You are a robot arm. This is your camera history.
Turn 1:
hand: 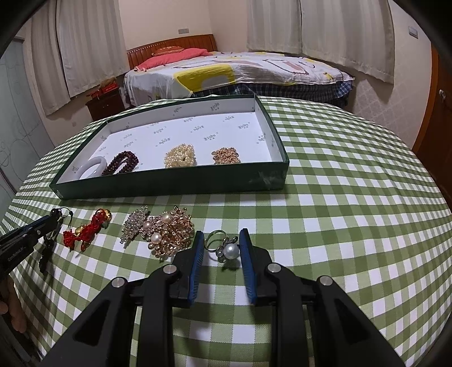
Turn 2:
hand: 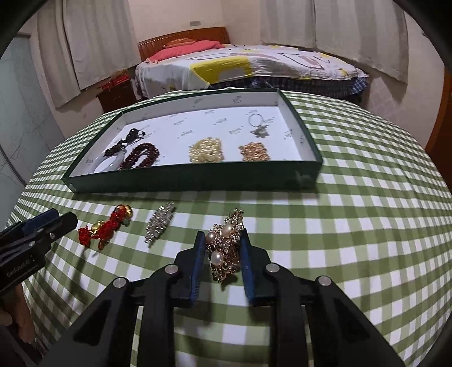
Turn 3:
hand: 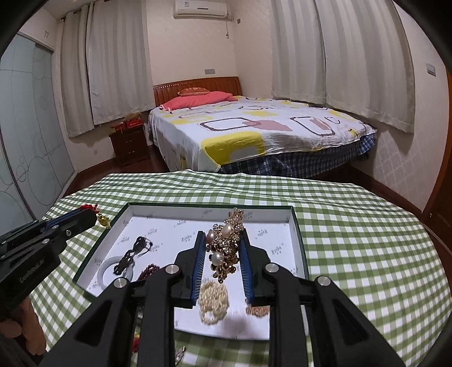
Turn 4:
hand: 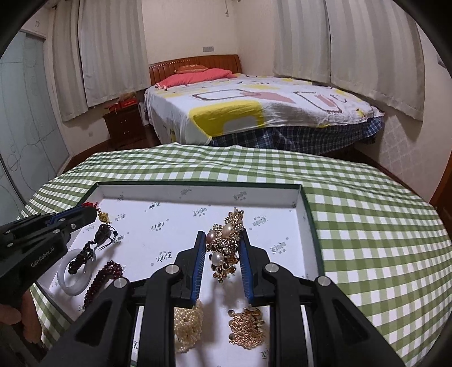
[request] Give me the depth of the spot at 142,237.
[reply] 19.8 centimeters
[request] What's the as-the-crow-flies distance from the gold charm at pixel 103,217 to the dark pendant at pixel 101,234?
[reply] 4.9 centimeters
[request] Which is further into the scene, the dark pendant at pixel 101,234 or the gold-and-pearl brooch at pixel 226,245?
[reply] The dark pendant
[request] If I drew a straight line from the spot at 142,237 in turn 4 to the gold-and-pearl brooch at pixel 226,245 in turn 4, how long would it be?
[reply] 13.2 centimeters
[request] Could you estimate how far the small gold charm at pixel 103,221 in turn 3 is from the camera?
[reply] 15.1 centimeters
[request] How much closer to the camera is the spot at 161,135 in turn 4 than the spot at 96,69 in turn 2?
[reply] 30.5 centimeters
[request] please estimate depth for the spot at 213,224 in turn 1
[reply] 14.6 centimeters
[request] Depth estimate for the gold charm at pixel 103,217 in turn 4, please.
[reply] 16.4 centimeters
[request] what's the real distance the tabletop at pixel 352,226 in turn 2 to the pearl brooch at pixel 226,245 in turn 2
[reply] 11.5 centimeters
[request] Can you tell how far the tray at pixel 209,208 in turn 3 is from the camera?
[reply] 30.6 centimeters
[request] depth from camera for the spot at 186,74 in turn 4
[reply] 166.1 centimeters
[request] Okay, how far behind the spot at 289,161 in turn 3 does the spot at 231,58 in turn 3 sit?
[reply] 153.8 centimeters
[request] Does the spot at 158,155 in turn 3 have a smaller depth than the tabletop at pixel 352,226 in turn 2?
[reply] No
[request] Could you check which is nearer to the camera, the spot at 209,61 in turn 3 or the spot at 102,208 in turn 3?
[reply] The spot at 102,208 in turn 3
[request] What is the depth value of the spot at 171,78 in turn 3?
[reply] 202.8 centimeters
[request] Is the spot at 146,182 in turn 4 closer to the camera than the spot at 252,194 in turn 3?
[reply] Yes
